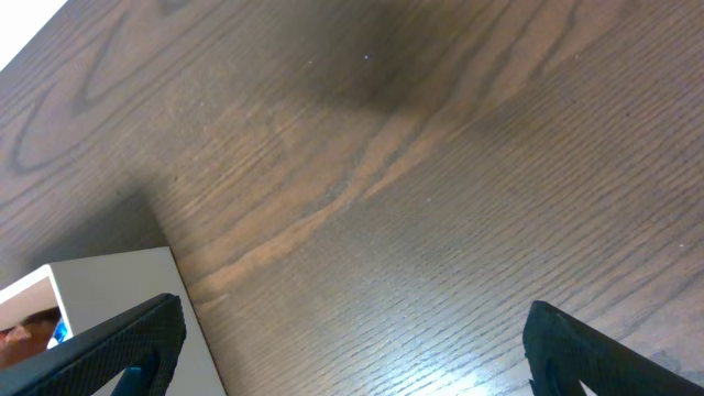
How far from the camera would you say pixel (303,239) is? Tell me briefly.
Depth: 282 mm.
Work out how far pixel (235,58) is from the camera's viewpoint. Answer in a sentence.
It's roughly 304 mm from the lens.
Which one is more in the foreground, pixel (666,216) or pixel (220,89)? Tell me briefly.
Pixel (666,216), it seems.
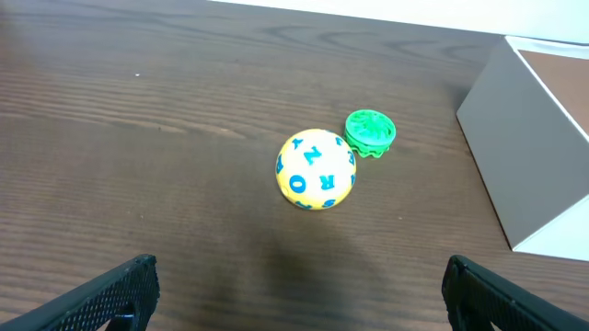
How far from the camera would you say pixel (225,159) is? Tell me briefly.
Depth: 289 mm.
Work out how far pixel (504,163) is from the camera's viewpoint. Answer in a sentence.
It's roughly 273 mm from the lens.
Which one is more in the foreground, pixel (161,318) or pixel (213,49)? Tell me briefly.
Pixel (161,318), it seems.
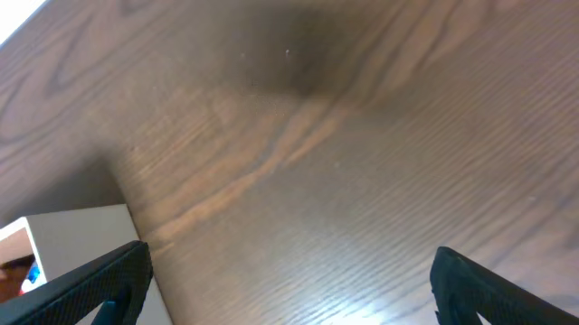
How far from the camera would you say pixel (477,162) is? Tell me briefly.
Depth: 238 mm.
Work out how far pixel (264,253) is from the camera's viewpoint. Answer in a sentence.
It's roughly 277 mm from the lens.
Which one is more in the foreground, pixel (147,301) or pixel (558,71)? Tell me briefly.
Pixel (558,71), it seems.
